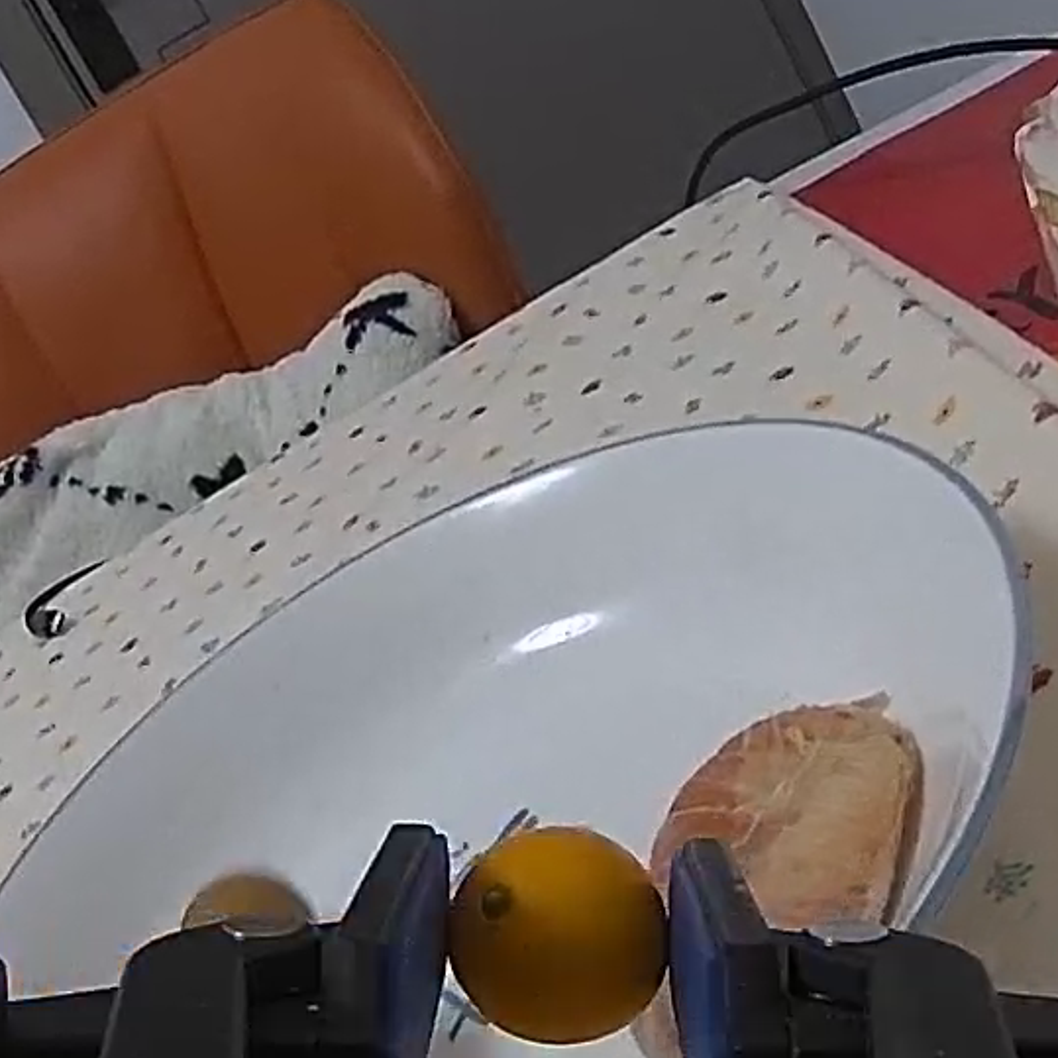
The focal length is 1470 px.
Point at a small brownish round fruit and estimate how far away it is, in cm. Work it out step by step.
Pixel: (552, 913)
Endpoints: (556, 829), (556, 1043)
Span in pixels = 1043 - 829 = 214 px
Real span ≈ 2.0 cm
Depth = focal length × real span / span in pixels = 1470 × 2.0 / 214 = 13.7 cm
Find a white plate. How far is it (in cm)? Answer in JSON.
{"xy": [552, 646], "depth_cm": 30.6}
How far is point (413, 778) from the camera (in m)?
0.302
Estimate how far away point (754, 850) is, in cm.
20.5
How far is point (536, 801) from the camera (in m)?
0.277
